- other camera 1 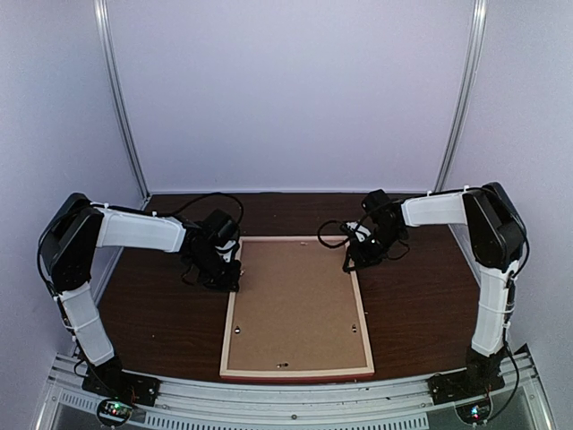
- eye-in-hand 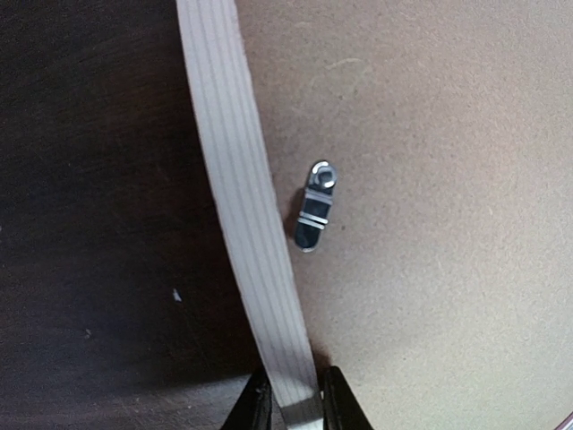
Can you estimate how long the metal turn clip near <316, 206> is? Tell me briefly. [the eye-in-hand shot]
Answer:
About 2.7 centimetres, I think.
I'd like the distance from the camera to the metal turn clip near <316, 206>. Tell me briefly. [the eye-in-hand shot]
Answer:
Approximately 8.6 centimetres.
